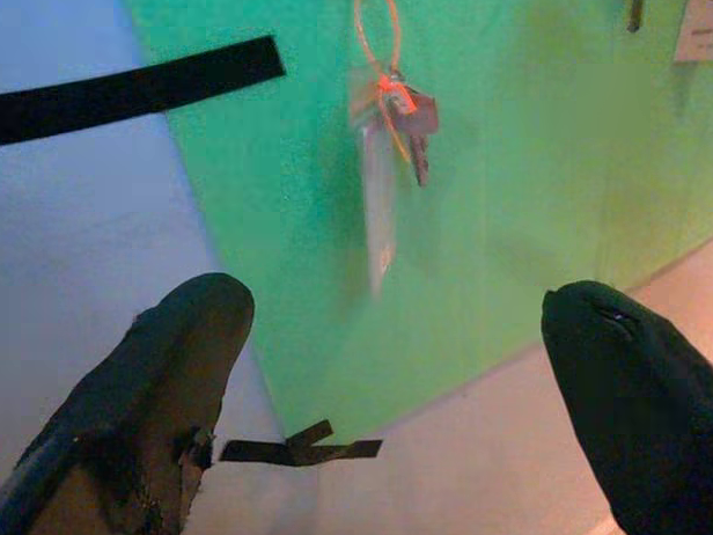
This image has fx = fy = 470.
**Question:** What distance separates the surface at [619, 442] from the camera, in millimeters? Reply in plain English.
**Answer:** I'd say 73 millimetres.

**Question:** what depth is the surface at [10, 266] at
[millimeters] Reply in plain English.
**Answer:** I'd estimate 193 millimetres.

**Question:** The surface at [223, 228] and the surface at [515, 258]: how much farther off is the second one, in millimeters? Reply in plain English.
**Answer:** 108 millimetres, approximately.

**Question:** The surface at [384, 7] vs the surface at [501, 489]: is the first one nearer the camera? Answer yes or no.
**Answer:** Yes.

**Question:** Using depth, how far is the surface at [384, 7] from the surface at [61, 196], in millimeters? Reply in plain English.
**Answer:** Around 161 millimetres, point to point.

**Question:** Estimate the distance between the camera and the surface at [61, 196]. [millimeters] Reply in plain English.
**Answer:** 190 millimetres or so.

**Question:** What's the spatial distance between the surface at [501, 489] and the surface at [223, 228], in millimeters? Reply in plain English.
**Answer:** 430 millimetres

